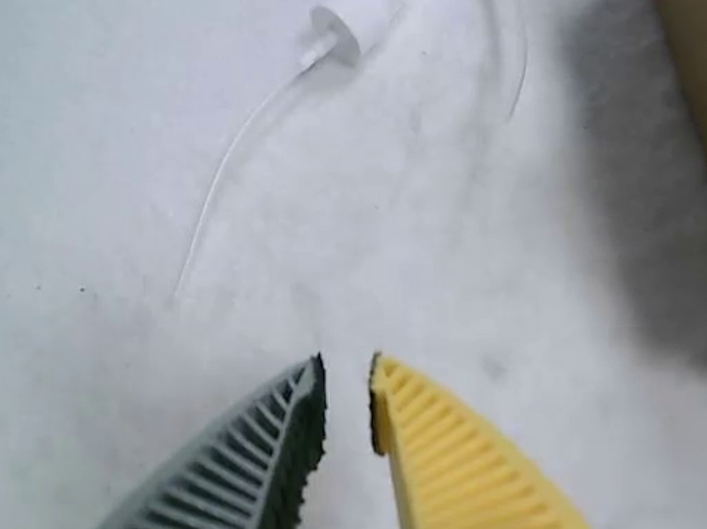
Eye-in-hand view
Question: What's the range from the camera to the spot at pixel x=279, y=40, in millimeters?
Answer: Approx. 247 millimeters.

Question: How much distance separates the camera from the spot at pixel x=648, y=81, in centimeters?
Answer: Approx. 20.3 centimeters.

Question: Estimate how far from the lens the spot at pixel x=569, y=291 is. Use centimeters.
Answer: Approx. 17.9 centimeters.

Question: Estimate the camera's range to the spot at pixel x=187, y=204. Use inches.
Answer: Approx. 8.7 inches.

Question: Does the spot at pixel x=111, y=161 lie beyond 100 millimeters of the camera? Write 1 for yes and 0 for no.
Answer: 1

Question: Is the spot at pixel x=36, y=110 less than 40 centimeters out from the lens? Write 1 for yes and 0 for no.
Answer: 1

